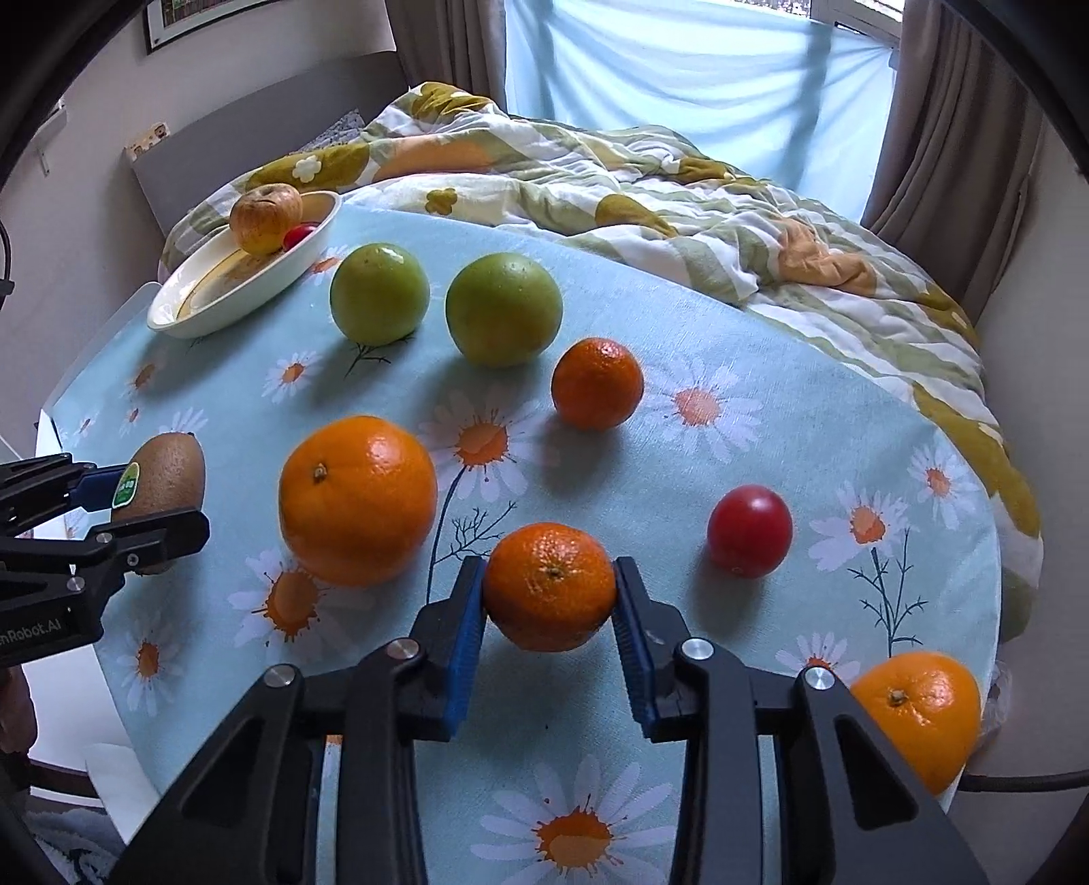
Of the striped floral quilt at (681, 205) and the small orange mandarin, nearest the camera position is the small orange mandarin.
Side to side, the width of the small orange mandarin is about 3 cm.
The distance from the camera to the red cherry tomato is 12 cm.
